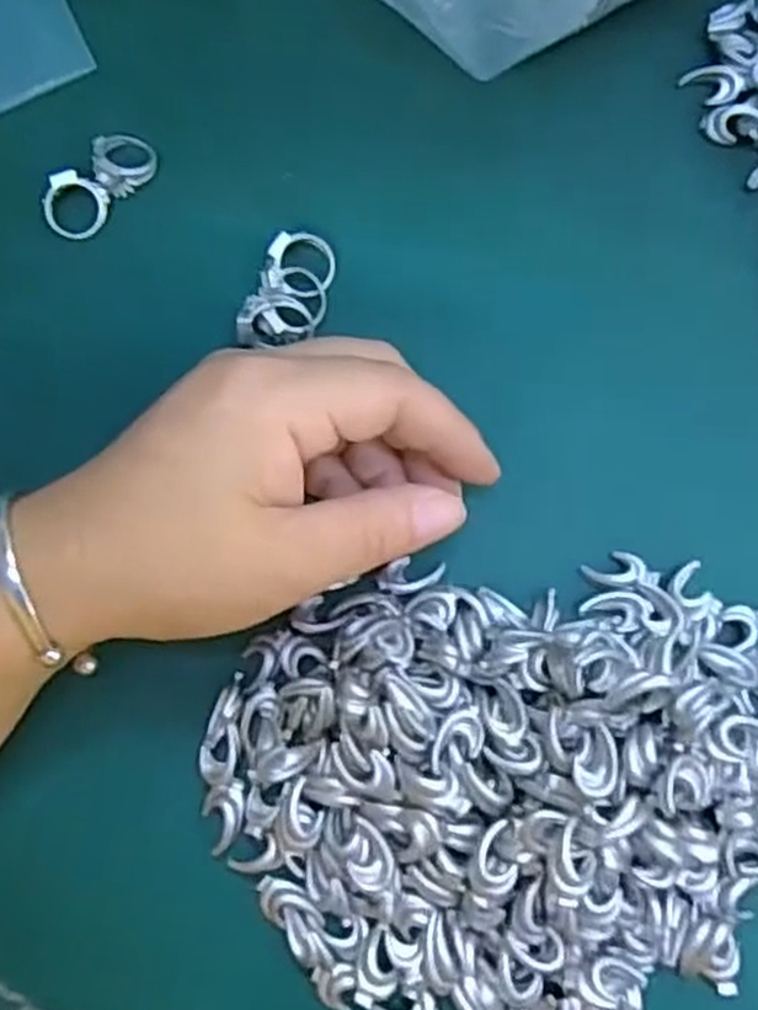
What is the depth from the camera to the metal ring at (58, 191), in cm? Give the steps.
Opposite edges: (73, 169), (73, 241)
Real span across the view ≈ 2.4 cm
Span in pixels = 241 − 169 = 72 px
Focal length ≈ 910 px
Distance = focal length × real span ÷ span in pixels = 910 × 2.4 ÷ 72 = 30.3 cm
